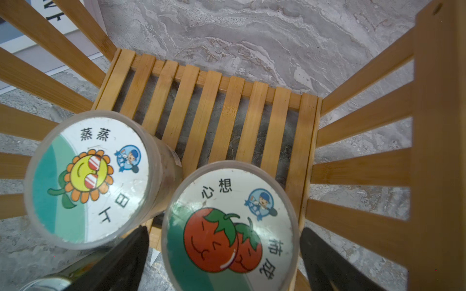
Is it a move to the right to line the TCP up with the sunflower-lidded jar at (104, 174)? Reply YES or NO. NO
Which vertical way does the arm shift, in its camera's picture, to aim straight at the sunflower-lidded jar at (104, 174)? up
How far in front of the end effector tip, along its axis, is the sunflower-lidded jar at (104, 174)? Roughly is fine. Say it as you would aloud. one inch
